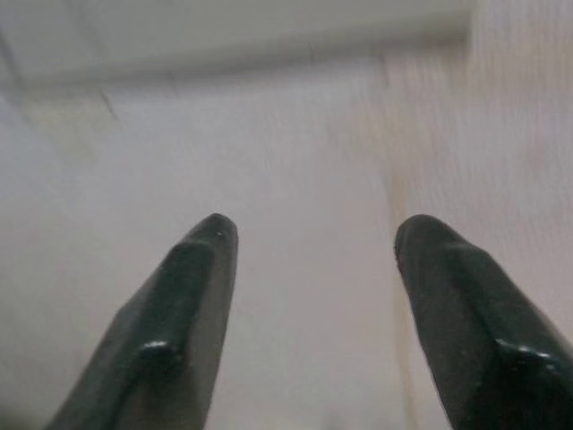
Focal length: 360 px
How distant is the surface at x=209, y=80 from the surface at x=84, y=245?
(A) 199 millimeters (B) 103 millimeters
A
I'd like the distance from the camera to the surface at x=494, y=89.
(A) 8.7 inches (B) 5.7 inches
B
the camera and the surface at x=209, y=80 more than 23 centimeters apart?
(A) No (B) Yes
A
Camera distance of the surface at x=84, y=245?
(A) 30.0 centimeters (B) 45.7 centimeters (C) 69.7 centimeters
A
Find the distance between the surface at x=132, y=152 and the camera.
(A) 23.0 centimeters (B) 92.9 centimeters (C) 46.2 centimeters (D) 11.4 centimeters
A
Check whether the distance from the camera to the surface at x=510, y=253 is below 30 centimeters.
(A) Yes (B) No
A
